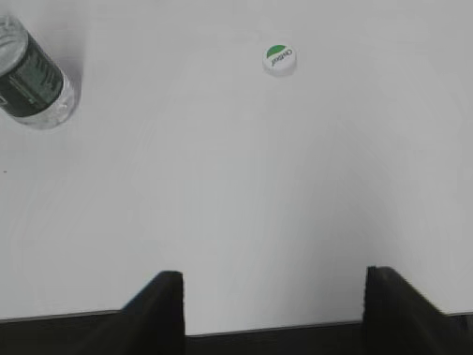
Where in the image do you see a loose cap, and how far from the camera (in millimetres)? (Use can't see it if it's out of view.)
[279, 61], 424 mm
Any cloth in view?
No
